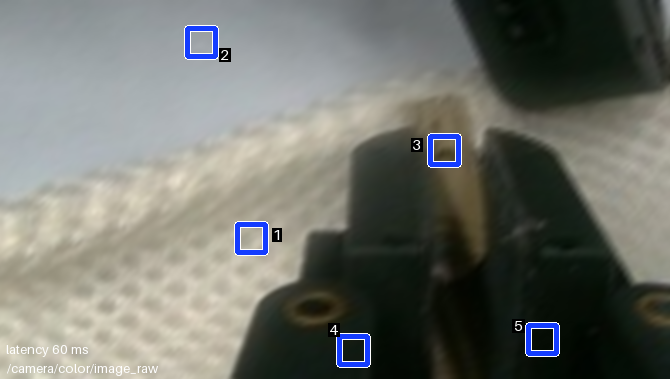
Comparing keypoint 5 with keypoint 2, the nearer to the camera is keypoint 5.
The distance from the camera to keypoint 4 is 2.5 inches.
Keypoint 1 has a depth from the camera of 4.6 inches.
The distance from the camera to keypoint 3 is 3.9 inches.
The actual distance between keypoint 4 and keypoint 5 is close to 0.8 inches.
